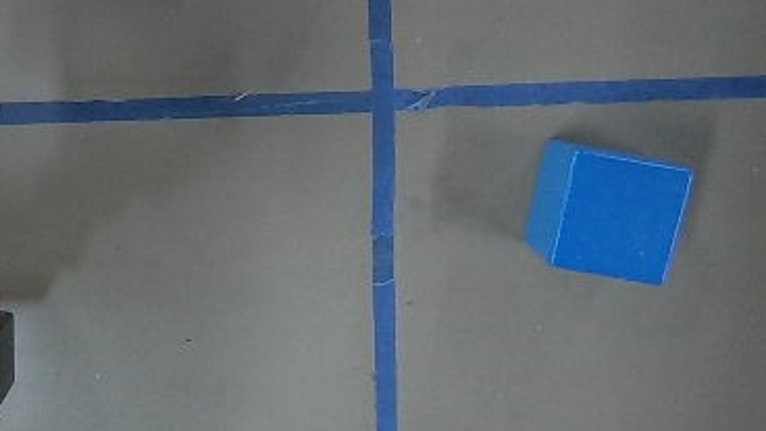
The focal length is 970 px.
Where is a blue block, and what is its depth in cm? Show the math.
Location: (606, 207)
Opposite edges: (533, 197), (680, 229)
Size in pixels = √((680 − 533)² + (229 − 197)²) = 150 px
Real size ≈ 6.2 cm
Depth = focal length × real size / size in pixels = 970 × 6.2 / 150 = 40.1 cm
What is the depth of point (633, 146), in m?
0.43
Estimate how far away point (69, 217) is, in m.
0.45
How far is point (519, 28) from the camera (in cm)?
42.7
